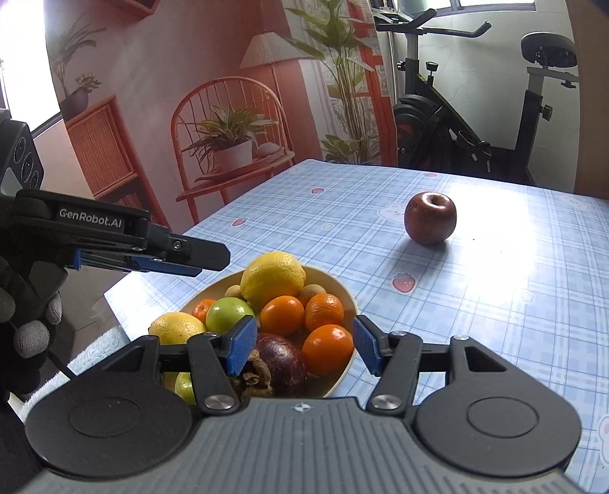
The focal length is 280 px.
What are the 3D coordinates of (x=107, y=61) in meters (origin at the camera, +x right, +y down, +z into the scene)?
(-0.624, -0.613, 0.597)

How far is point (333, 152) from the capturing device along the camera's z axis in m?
1.089

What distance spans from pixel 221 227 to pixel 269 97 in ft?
2.086

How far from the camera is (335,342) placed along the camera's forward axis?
0.648ft

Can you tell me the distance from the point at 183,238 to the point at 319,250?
23.0 centimetres

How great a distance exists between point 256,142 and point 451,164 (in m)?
0.820

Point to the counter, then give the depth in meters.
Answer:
[514, 289], 0.224 meters

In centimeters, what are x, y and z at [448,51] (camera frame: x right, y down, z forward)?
(71.7, -97.5, 98.7)

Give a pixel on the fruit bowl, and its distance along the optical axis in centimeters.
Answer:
(345, 293), 25.3 centimeters

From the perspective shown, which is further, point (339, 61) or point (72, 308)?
point (72, 308)

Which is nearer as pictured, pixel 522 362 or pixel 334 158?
pixel 522 362

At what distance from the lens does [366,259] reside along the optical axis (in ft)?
1.080

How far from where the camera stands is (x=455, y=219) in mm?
289

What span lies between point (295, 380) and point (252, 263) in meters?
0.133

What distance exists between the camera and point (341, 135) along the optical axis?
107.2 centimetres

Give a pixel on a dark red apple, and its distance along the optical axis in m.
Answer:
[430,217], 0.288 m

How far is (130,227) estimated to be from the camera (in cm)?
12.4

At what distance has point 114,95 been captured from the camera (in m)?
0.664

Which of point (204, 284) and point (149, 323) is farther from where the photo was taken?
point (204, 284)

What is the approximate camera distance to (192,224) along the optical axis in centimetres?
98.0
